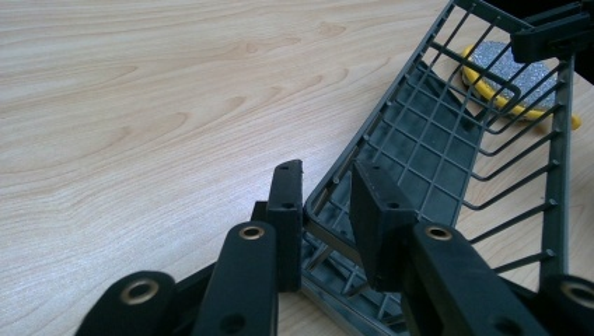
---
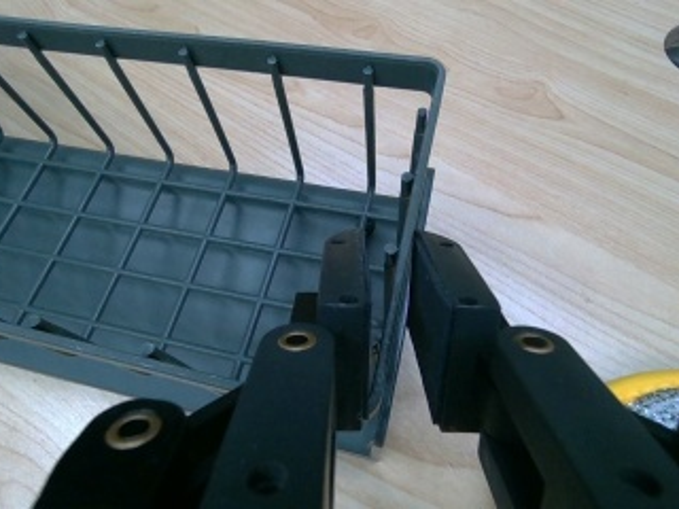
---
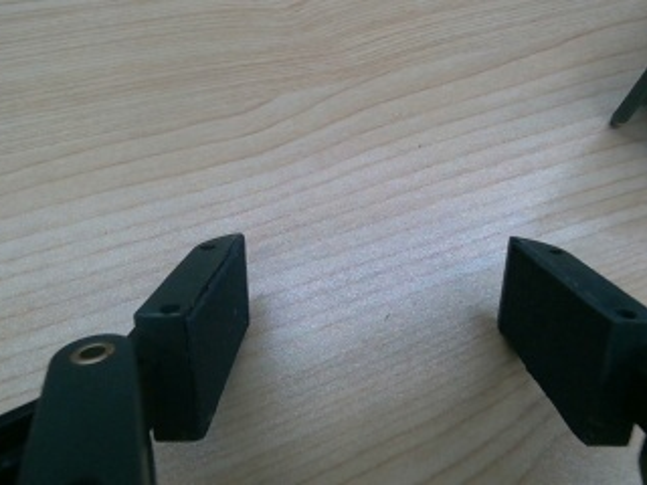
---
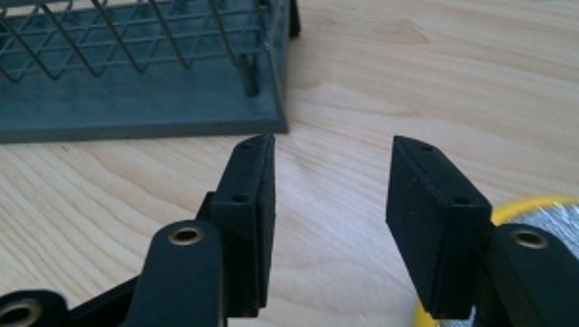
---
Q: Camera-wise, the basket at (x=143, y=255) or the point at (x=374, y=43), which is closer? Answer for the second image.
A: the basket at (x=143, y=255)
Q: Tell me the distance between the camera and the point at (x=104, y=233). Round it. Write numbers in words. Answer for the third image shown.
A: twelve centimetres
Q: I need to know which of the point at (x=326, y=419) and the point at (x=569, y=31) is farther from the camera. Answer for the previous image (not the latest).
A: the point at (x=569, y=31)
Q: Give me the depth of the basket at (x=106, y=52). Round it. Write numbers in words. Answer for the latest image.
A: twenty-seven centimetres
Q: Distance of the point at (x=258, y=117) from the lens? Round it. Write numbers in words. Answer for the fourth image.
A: twenty-three centimetres
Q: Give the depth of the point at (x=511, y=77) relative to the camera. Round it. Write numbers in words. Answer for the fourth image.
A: twenty-three centimetres
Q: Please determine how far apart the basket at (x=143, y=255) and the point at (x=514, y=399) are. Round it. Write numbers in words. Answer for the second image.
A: sixteen centimetres
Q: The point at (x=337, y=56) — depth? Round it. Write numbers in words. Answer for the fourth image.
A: twenty-seven centimetres
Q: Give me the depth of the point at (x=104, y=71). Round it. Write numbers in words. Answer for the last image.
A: twenty-seven centimetres
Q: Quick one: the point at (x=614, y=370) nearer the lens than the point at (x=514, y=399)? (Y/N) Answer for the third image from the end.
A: N
